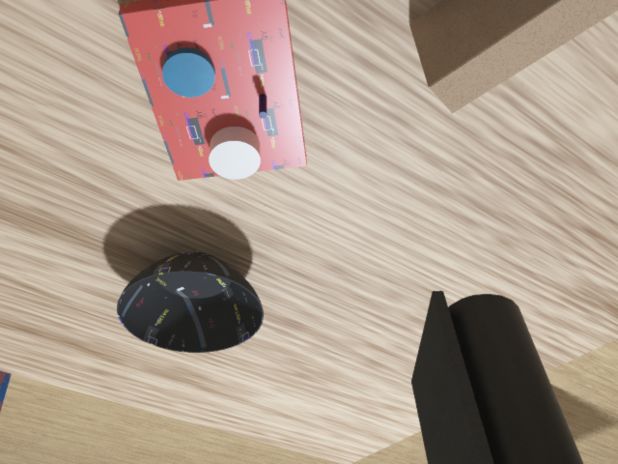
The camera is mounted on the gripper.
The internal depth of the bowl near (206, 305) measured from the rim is 0.047 m.
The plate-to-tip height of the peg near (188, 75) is 0.007 m.
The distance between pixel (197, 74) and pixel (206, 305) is 0.300 m.
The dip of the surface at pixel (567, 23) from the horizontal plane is 0 deg.
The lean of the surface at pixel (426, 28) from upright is 0 deg.
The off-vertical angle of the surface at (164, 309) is 40 deg.
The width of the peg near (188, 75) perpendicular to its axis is 0.036 m.
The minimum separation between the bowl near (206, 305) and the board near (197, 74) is 0.083 m.
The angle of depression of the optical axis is 41 deg.
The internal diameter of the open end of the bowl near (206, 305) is 0.140 m.
